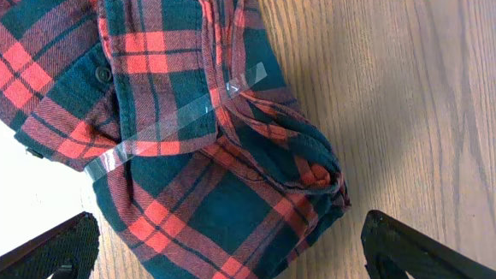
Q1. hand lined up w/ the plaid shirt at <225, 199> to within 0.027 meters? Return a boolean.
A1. False

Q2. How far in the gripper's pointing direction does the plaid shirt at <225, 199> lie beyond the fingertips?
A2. 8.9 centimeters

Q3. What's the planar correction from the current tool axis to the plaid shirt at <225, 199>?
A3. Right by 0.2 centimeters and down by 6.3 centimeters

